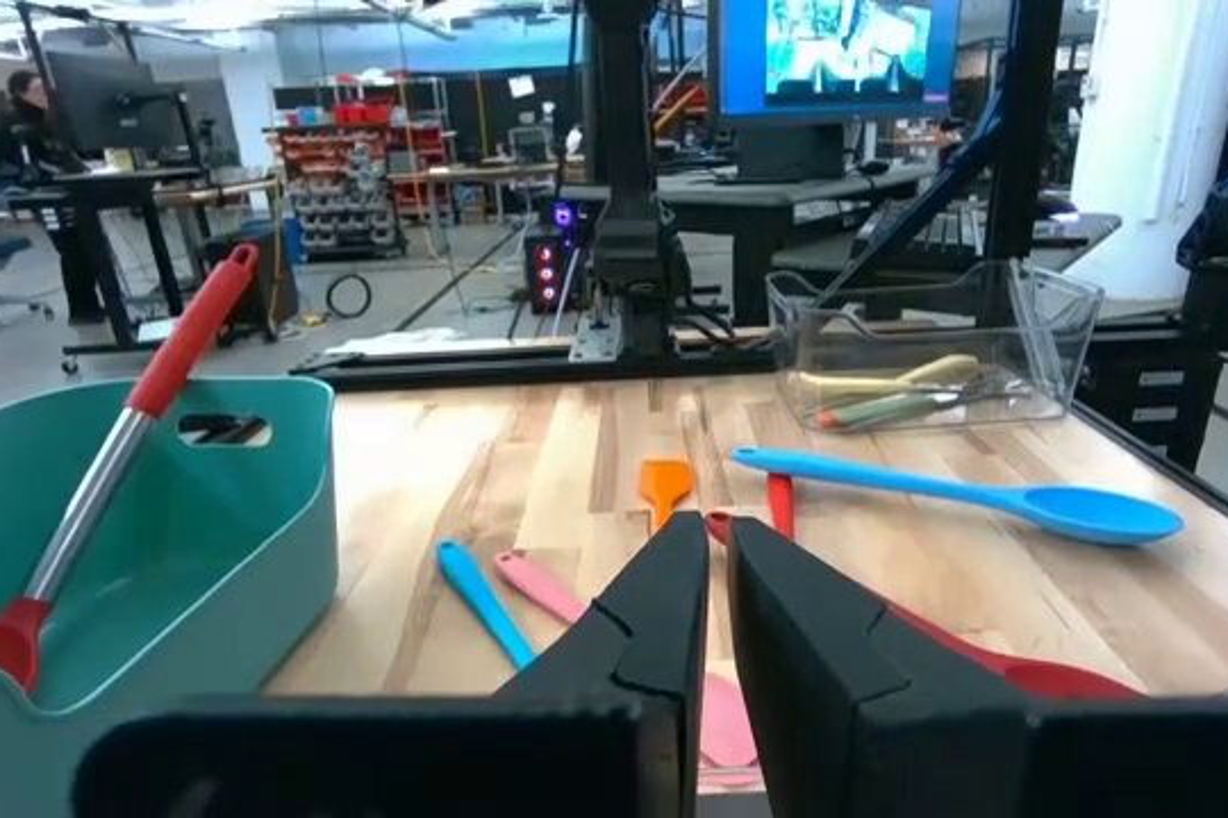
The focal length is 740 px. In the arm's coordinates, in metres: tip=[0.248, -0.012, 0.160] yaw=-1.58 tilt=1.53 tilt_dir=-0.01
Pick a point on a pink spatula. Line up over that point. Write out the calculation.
Pink spatula: at (728, 748)
Going straight down, the gripper lands: below the picture
Offset right in the picture ≈ 0.016 m
Offset up in the picture ≈ 0.147 m
Picture right, in the arm's axes = (cos(yaw), sin(yaw)) = (cos(-1.58), sin(-1.58)) = (-0.009, -1.000)
Picture up, in the arm's axes = (-sin(yaw), cos(yaw)) = (1.000, -0.009)
Move = offset right × picture right + offset up × picture up = 0.016 × (-0.009, -1.000) + 0.147 × (1.000, -0.009) = (0.147, -0.017) m
Target = tip + move = (0.248, -0.012) + (0.147, -0.017) = (0.395, -0.029) m
Distance to move = √(0.147² + (-0.017)²) = 0.148 m
Lined up before moving (within 0.02 m)? 0.148 ≥ 0.02, so no
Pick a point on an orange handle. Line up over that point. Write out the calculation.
Orange handle: at (198, 326)
Going straight down, the gripper lands: below the picture
Offset right in the picture ≈ -0.265 m
Offset up in the picture ≈ 0.304 m
Picture right, in the arm's axes = (cos(yaw), sin(yaw)) = (cos(-1.58), sin(-1.58)) = (-0.009, -1.000)
Picture up, in the arm's axes = (-sin(yaw), cos(yaw)) = (1.000, -0.009)
Move = offset right × picture right + offset up × picture up = -0.265 × (-0.009, -1.000) + 0.304 × (1.000, -0.009) = (0.306, 0.262) m
Target = tip + move = (0.248, -0.012) + (0.306, 0.262) = (0.554, 0.250) m
Distance to move = √(0.306² + 0.262²) = 0.403 m
Lined up before moving (within 0.02 m)? 0.403 ≥ 0.02, so no
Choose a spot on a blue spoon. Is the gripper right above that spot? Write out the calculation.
Blue spoon: at (1092, 514)
Going straight down, the gripper lands: below the picture
Offset right in the picture ≈ 0.262 m
Offset up in the picture ≈ 0.310 m
Picture right, in the arm's axes = (cos(yaw), sin(yaw)) = (cos(-1.58), sin(-1.58)) = (-0.009, -1.000)
Picture up, in the arm's axes = (-sin(yaw), cos(yaw)) = (1.000, -0.009)
Move = offset right × picture right + offset up × picture up = 0.262 × (-0.009, -1.000) + 0.310 × (1.000, -0.009) = (0.308, -0.265) m
Target = tip + move = (0.248, -0.012) + (0.308, -0.265) = (0.556, -0.277) m
Distance to move = √(0.308² + (-0.265)²) = 0.406 m
Lined up (within 0.02 m)? 0.406 ≥ 0.02, so no
